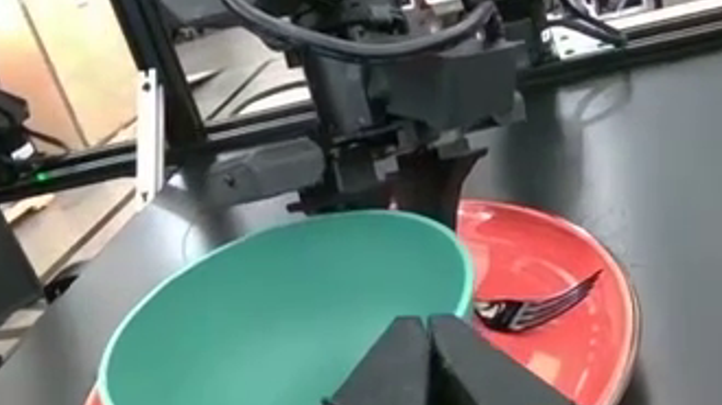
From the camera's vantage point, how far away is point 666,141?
0.485 m

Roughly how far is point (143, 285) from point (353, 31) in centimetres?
26.6

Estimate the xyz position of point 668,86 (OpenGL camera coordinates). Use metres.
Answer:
(0.247, 0.093, -0.572)

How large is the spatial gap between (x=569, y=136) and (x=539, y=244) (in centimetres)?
19.8

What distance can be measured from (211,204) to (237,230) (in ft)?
0.251

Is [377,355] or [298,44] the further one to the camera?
[298,44]

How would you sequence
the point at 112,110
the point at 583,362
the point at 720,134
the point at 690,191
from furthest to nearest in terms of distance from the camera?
the point at 112,110 > the point at 720,134 > the point at 690,191 > the point at 583,362

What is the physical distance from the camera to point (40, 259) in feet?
9.660

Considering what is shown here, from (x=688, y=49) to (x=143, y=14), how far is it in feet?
1.668

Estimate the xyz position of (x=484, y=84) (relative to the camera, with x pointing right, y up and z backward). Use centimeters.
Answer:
(5.7, 5.4, -32.8)

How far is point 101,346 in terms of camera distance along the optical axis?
44.5 cm

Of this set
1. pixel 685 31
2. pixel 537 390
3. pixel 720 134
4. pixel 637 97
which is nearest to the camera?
pixel 537 390

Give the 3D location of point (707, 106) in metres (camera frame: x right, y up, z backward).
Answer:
(0.252, 0.070, -0.517)

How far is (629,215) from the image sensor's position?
412 millimetres

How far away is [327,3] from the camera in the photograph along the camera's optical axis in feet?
1.107

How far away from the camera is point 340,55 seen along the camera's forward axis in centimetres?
31.5

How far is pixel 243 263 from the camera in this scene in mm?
328

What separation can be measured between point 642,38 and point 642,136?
0.673ft

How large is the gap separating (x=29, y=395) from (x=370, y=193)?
0.244 meters

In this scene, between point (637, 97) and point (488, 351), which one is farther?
point (637, 97)

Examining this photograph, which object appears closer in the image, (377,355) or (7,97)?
(377,355)

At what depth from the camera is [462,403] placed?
7.9 centimetres

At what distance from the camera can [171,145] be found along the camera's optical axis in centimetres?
73.8
